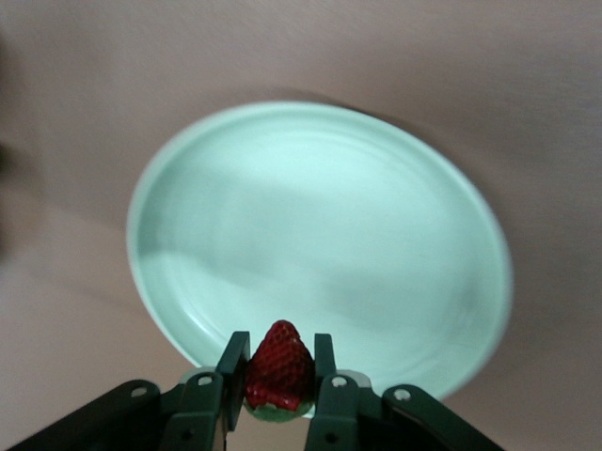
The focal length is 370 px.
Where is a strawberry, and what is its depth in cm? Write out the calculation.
Pixel: (279, 374)
Endpoints: (280, 320), (280, 421)
Size in the image = 421 − 320 = 101 px
Real size ≈ 3.8 cm
Distance = focal length × real size / size in the image = 370 × 3.8 / 101 = 13.9 cm
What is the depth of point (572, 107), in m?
0.150
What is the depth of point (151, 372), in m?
0.299
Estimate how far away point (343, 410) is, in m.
0.099
